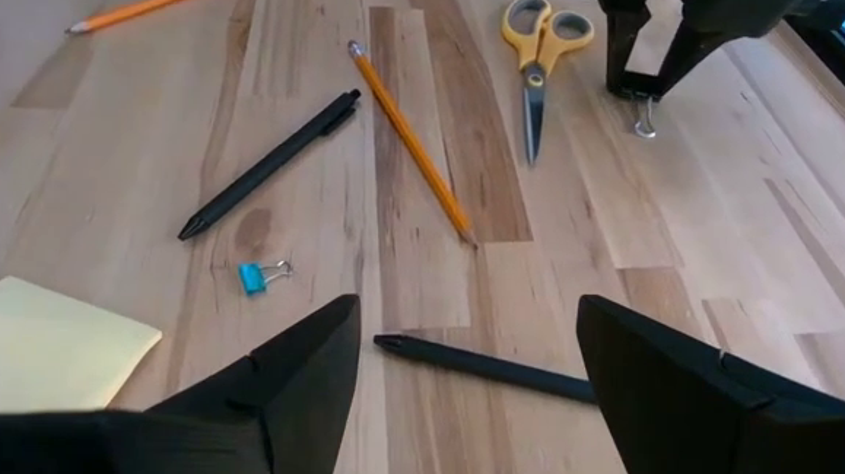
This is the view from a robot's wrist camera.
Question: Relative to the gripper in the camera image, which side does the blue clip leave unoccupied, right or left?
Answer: right

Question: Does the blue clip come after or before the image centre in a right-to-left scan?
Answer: after

